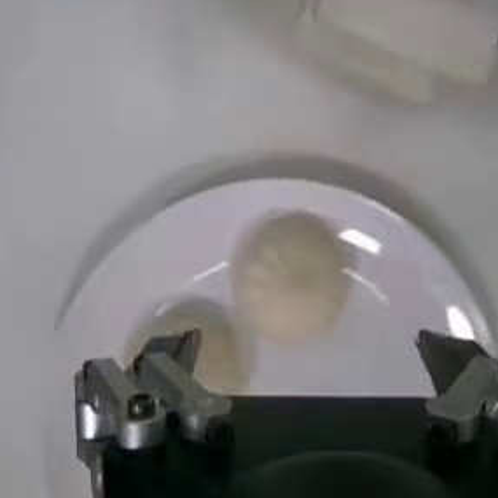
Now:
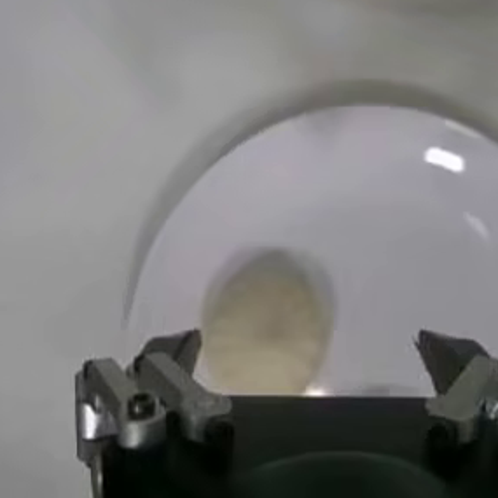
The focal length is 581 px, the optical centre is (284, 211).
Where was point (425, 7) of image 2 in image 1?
[385, 100]
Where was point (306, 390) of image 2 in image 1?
hidden
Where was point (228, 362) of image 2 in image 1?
hidden
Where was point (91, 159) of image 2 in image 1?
[47, 185]
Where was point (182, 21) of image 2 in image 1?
[158, 72]
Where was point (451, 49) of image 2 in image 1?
[402, 142]
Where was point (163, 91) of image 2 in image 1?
[127, 133]
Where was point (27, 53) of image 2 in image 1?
[5, 74]
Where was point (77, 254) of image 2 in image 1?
[15, 272]
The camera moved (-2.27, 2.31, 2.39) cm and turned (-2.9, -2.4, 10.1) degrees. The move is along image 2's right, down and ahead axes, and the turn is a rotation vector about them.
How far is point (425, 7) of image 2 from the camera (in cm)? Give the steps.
Match in image 1: (385, 100)
Lens distortion: small
Without the rotation = (385, 100) rotated by (2.9, 2.4, -10.1) degrees = (387, 50)
Disparity in y = 50 - 7 = 43 px
Pixels from centre = 50 - 211 = -161 px
Depth = (focal length × move down - pixels from centre × move ahead) / disparity = (581 × 2.31 - (-161) × 2.39) / 43 = (1342.11 - (-384.79)) / 43 = 1726.9 / 43 = 40.2 cm
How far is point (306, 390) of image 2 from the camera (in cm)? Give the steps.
Match in image 1: hidden, so can't triangulate
Depth by eye ≈ 37.9 cm
